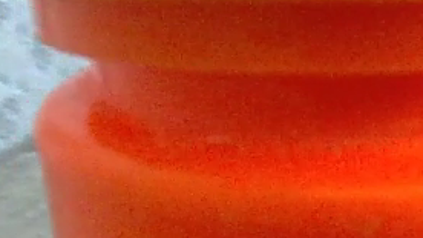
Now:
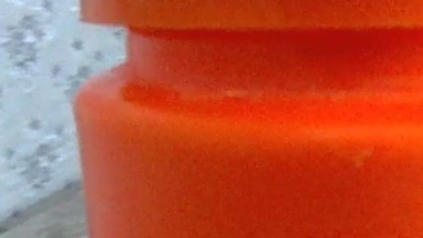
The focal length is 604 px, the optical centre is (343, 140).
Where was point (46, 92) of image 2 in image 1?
out of view
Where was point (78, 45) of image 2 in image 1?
out of view
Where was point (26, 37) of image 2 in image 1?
out of view
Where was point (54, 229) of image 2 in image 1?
out of view
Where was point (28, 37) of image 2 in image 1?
out of view
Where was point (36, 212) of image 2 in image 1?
out of view
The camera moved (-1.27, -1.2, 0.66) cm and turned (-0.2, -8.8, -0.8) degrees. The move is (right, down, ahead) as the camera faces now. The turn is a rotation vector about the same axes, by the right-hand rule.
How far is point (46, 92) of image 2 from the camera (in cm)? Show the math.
Match in image 1: out of view, so can't triangulate
Estimated depth ~ 57.2 cm
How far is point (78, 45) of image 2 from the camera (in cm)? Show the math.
Match in image 1: out of view, so can't triangulate
Estimated depth ~ 58.8 cm
